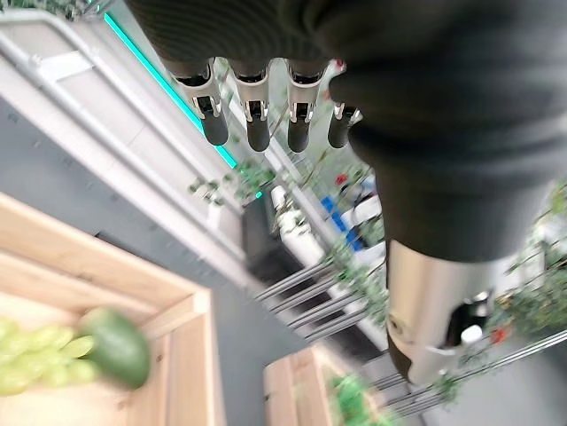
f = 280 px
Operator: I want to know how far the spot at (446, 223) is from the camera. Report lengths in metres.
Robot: 0.07m
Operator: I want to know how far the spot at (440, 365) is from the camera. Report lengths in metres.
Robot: 0.11m
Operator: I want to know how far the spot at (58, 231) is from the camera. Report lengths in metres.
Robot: 0.26m
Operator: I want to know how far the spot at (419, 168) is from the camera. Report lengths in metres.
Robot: 0.06m
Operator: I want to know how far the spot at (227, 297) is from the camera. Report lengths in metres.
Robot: 0.67m
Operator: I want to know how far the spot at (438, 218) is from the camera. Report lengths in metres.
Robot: 0.07m
